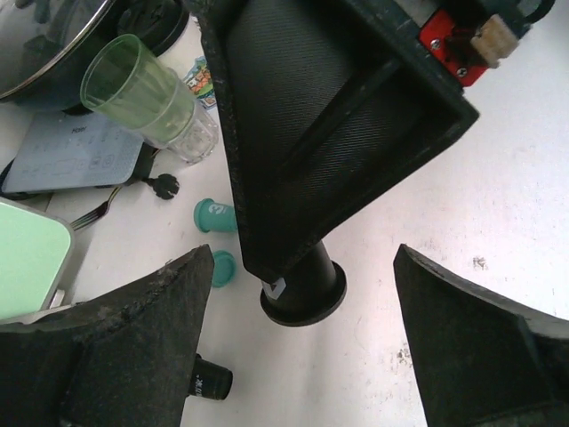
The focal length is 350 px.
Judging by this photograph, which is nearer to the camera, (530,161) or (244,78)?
(244,78)

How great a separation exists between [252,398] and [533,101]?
343 mm

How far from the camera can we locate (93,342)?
6.6cm

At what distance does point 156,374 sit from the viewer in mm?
93

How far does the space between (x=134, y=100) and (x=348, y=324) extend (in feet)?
0.914

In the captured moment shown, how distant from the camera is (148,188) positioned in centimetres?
45.1

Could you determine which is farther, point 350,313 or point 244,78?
point 350,313

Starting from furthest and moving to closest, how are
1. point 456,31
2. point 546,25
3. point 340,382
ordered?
point 546,25, point 340,382, point 456,31

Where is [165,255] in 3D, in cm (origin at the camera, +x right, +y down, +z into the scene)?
(-13.5, 4.6, 39.5)

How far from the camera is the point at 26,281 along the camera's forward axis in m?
0.367

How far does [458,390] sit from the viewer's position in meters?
0.092

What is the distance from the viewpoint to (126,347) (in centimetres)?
7.7

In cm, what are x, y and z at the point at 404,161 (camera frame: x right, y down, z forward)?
(3.0, -1.4, 8.8)

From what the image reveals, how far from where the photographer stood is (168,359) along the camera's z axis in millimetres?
100

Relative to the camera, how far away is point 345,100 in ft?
0.272

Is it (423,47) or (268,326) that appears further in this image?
(268,326)

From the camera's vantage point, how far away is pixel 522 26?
7.2 centimetres

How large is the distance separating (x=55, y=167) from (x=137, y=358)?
0.489 meters

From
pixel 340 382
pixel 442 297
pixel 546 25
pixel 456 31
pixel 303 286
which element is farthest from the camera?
pixel 546 25

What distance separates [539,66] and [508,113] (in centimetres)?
5.1

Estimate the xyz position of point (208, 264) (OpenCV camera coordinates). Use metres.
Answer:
(-0.032, 0.021, 0.144)

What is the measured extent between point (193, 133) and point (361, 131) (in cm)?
33.3

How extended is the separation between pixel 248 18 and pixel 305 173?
1.63 inches
